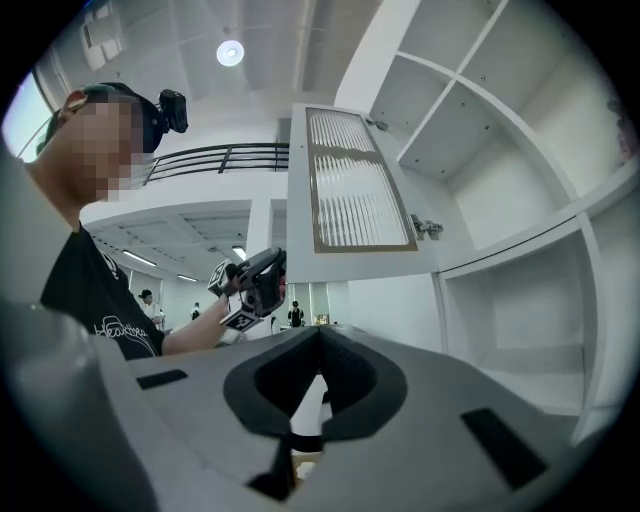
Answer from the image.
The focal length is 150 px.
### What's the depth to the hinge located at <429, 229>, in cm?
About 29.3 centimetres from the camera.

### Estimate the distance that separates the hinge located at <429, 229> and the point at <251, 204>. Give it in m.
Just about 1.771 metres.

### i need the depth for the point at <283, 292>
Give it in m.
Depth: 0.292 metres.

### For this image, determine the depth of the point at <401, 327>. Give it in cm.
65.7 centimetres.

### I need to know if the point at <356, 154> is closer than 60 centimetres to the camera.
Yes.

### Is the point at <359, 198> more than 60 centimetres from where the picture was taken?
No.

